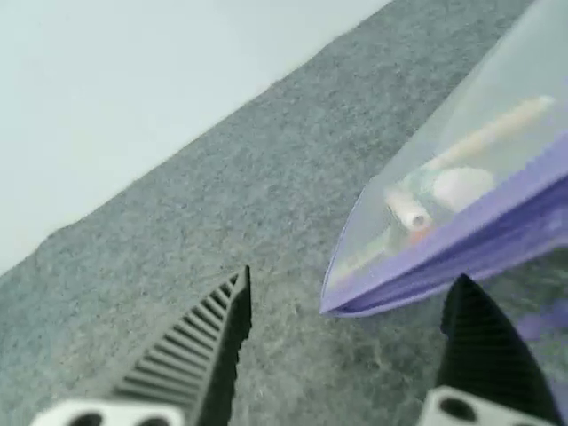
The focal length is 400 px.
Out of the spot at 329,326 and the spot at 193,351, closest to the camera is the spot at 193,351.
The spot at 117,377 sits 8.3 centimetres from the camera.
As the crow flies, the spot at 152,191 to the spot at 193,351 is 39.6 centimetres.
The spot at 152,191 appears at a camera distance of 46.0 centimetres.
